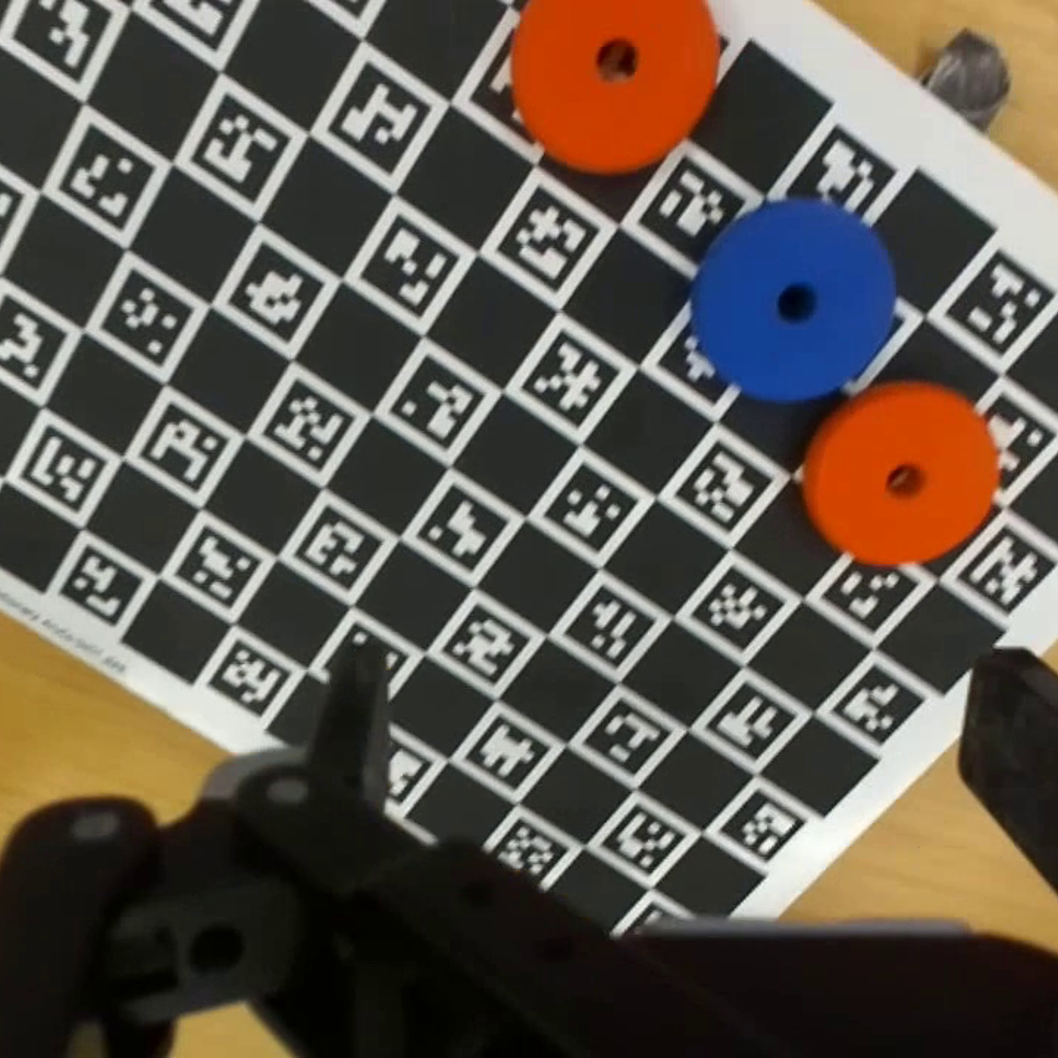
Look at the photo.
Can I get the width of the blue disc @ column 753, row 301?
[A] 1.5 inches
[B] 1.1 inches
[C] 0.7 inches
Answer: [A]
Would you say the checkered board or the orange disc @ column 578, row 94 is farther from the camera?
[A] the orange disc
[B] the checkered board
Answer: [B]
